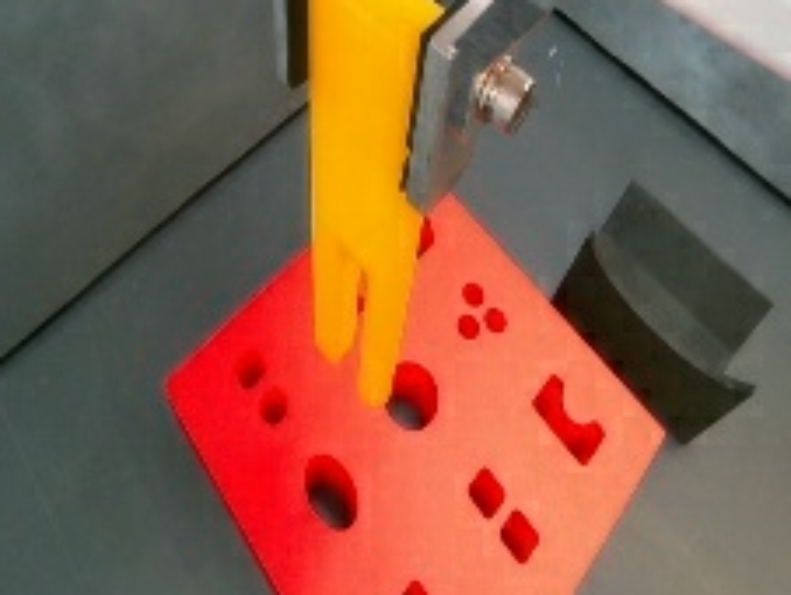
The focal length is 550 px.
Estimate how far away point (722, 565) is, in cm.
36.0
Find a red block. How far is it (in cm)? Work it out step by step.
Pixel: (470, 526)
Edges: (274, 585), (566, 324)
Size in pixels = sqrt((566 - 274)^2 + (585 - 324)^2) = 392 px
Physical size ≈ 22.9 cm
Distance = focal length * physical size / size in pixels = 550 * 22.9 / 392 = 32.1 cm
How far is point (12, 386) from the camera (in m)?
0.393
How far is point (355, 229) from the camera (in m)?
0.174
